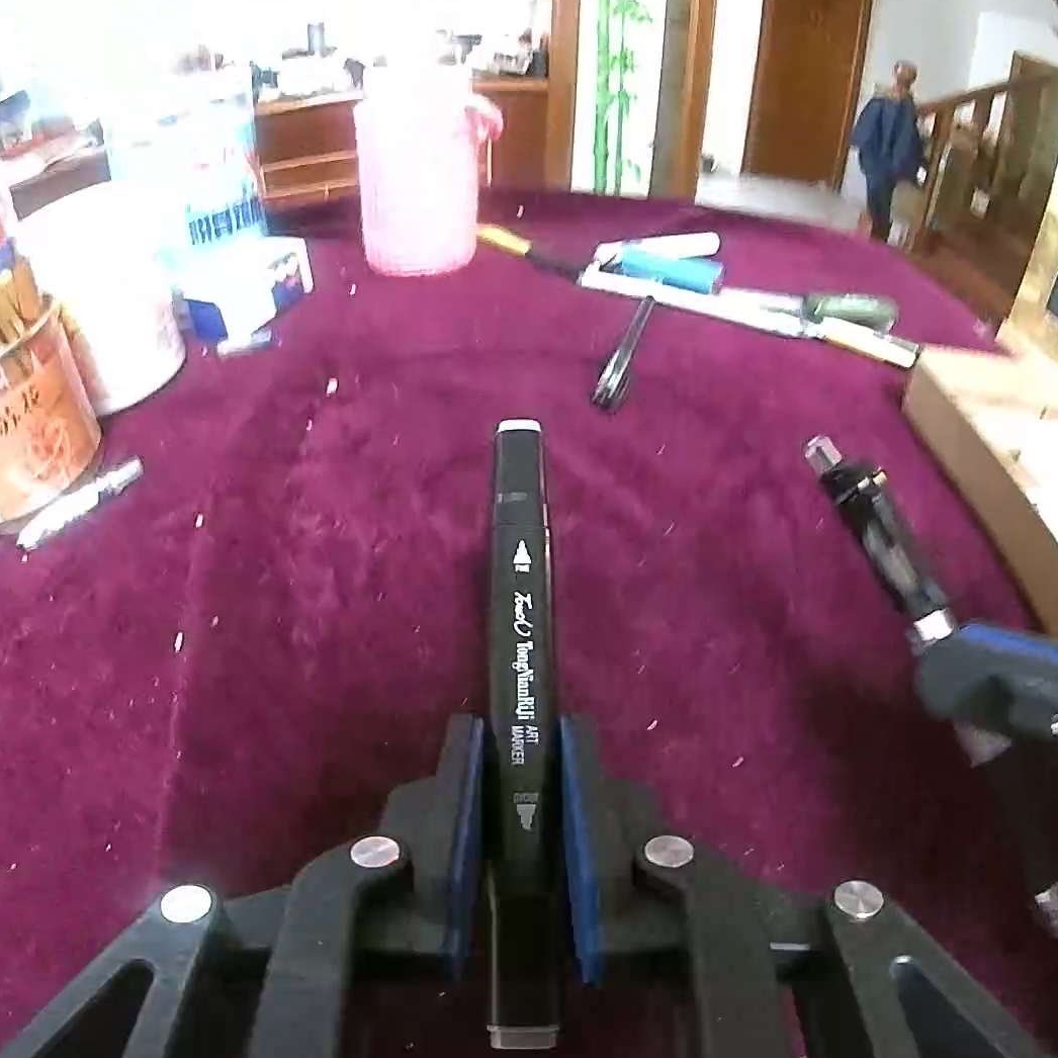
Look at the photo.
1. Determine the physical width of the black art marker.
Roughly 1.3 centimetres.
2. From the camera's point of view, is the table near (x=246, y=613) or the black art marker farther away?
The table.
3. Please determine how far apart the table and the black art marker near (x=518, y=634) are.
Roughly 11.4 centimetres.
